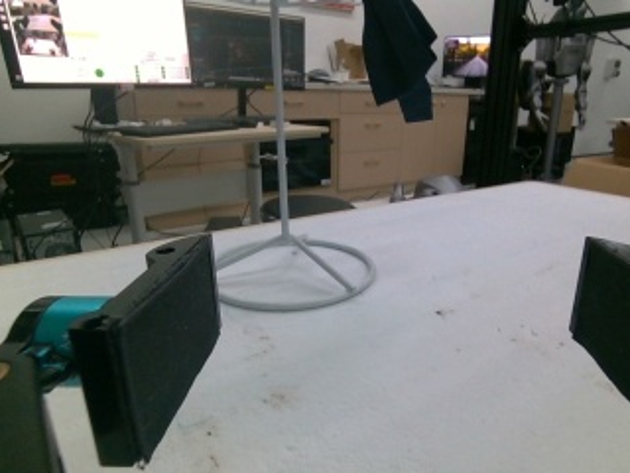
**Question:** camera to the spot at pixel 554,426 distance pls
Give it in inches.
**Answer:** About 7.1 in from the camera.

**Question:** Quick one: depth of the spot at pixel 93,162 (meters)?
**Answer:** Estimated at 2.518 m.

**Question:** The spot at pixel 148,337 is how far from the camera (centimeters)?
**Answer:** It's about 7.0 cm away.

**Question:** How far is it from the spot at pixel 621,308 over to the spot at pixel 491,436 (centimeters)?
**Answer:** Estimated: 12.2 cm.

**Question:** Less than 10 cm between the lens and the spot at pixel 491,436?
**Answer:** No

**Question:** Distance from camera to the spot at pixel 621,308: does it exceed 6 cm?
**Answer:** Yes

